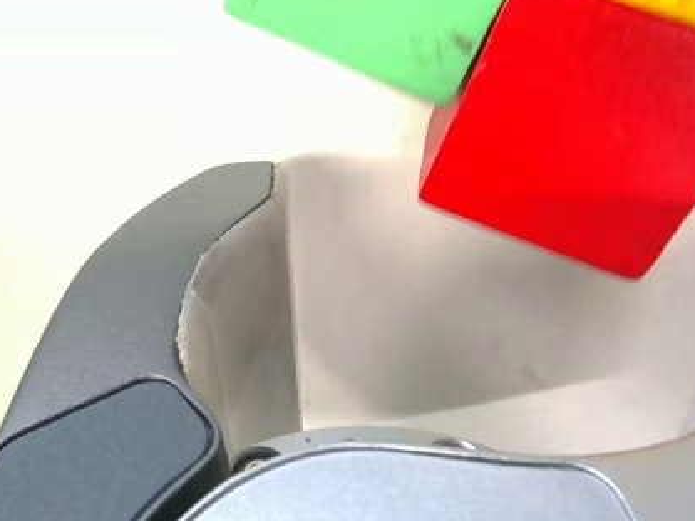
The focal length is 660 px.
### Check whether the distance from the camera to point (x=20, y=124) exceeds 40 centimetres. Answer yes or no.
No

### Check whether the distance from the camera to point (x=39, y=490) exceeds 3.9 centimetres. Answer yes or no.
Yes

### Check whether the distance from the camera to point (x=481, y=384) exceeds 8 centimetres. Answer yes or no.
Yes

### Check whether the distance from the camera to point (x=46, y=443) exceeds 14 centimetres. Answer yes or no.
No

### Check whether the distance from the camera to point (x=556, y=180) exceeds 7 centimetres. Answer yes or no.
Yes

